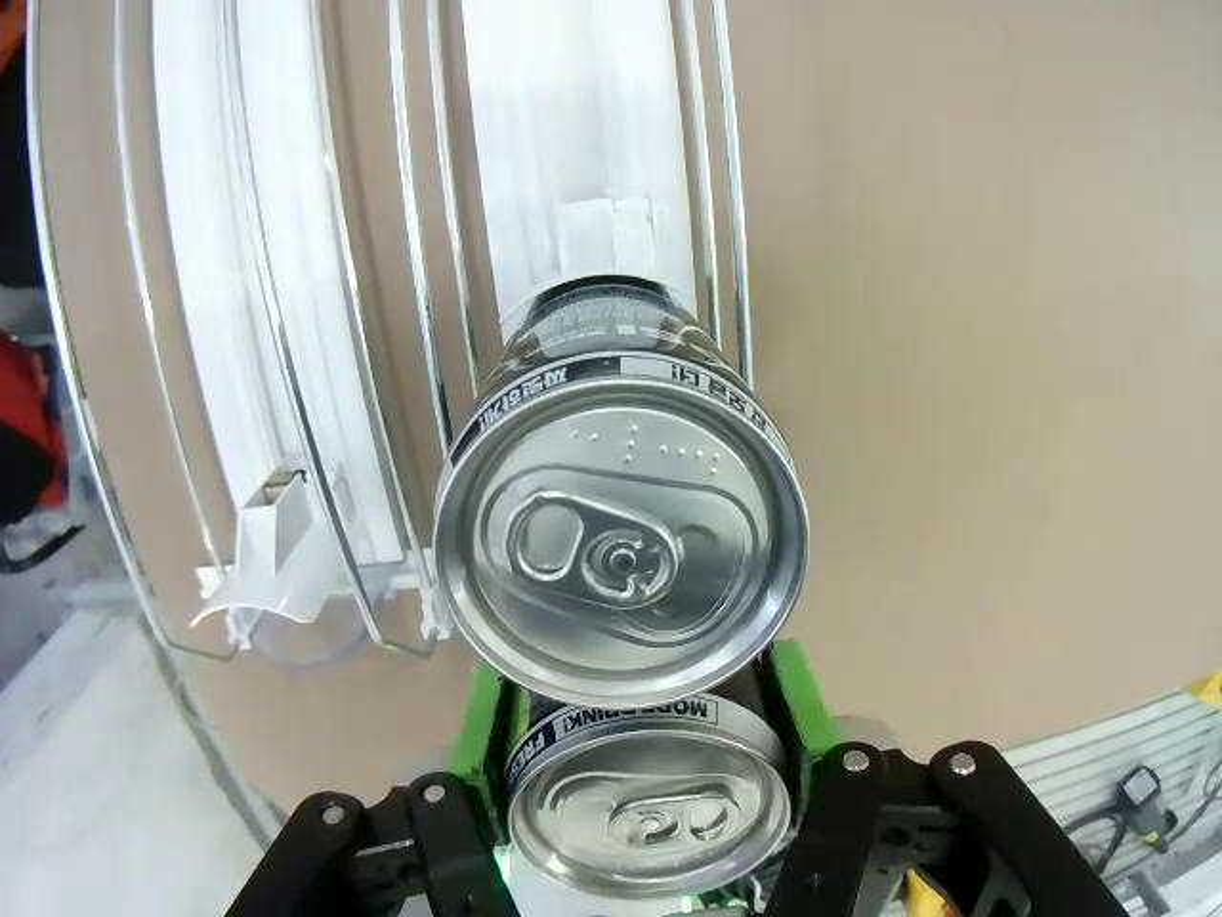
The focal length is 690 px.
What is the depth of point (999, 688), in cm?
31.1
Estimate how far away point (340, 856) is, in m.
0.09
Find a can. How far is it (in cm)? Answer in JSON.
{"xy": [621, 524], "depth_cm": 9.6}
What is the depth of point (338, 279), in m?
0.21
